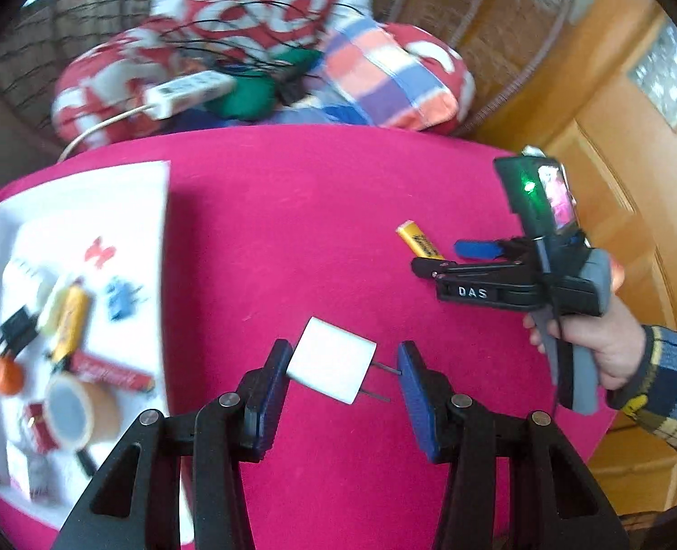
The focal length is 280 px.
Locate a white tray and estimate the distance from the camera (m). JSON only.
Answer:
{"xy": [134, 193], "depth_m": 0.222}

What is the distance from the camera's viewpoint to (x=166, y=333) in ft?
0.63

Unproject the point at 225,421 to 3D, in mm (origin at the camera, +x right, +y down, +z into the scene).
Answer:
(-31, 40, 65)

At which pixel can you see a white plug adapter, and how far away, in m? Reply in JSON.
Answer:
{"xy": [331, 367], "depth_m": 0.098}

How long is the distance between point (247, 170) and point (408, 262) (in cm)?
19.8

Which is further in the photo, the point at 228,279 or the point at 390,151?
the point at 390,151

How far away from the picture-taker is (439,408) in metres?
0.07

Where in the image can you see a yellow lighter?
(71, 320)

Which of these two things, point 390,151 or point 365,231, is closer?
point 365,231

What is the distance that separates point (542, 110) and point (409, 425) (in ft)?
2.24

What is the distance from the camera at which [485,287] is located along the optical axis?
18.3cm

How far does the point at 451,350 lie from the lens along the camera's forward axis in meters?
0.25

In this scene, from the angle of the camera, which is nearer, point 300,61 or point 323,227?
point 323,227

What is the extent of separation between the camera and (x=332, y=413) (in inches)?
8.09

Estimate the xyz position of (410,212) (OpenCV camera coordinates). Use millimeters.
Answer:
(84, -74, 315)

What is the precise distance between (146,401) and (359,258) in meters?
0.23

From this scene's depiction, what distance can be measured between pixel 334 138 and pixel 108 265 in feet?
0.97

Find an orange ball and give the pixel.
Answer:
(5,377)

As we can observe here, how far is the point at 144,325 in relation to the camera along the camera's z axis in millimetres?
185

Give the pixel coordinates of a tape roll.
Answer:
[75,411]

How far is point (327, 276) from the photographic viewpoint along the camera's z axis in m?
0.25

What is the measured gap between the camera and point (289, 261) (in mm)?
248
